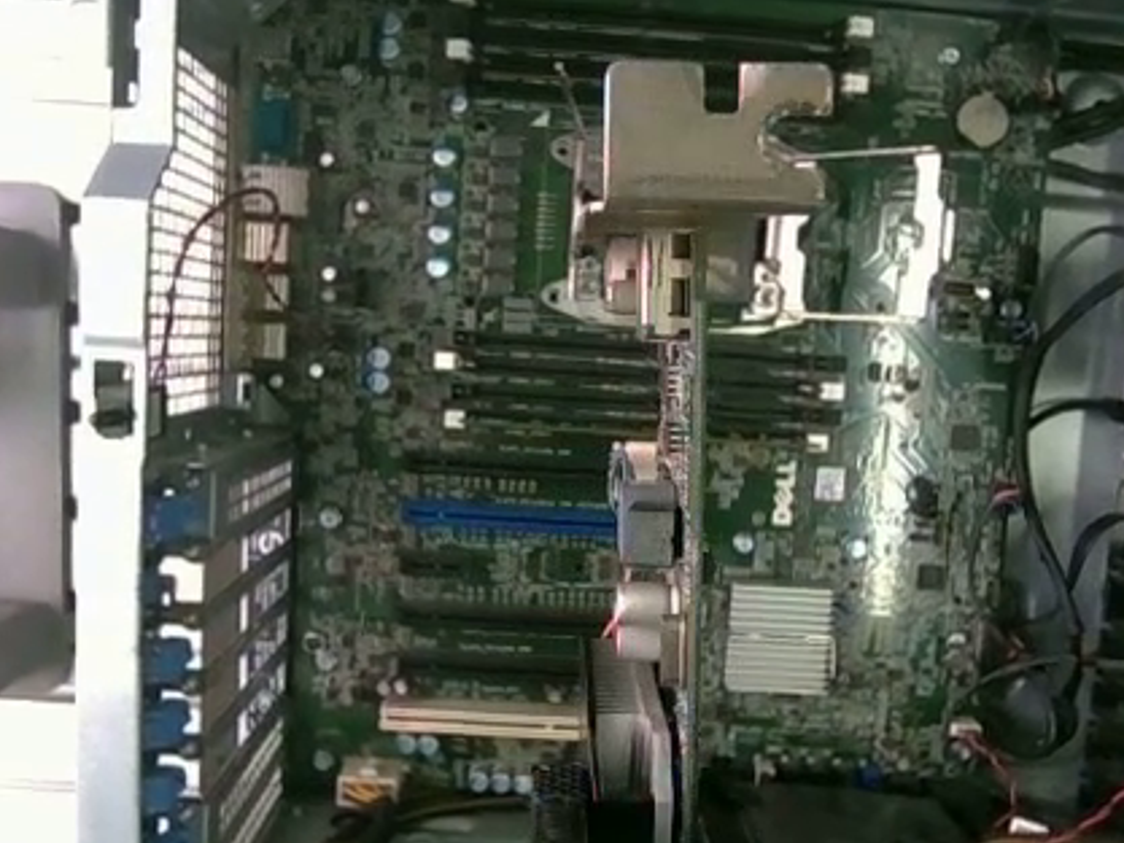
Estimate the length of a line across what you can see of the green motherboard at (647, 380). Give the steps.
True size ≈ 28.7 cm
Edges: (282, 391), (1007, 370)
Size in the image = √((1007 − 282)² + (391 − 370)²) = 725 px
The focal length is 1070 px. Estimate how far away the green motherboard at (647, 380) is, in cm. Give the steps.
Distance = focal length × true size / size in the image = 1070 × 28.7 / 725 = 42.4 cm
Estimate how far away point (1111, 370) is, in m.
0.438
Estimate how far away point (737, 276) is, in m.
0.412
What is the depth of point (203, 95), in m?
0.334
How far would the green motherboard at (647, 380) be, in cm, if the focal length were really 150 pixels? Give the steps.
Distance = focal length × true size / size in the image = 150 × 28.7 / 725 = 5.9 cm
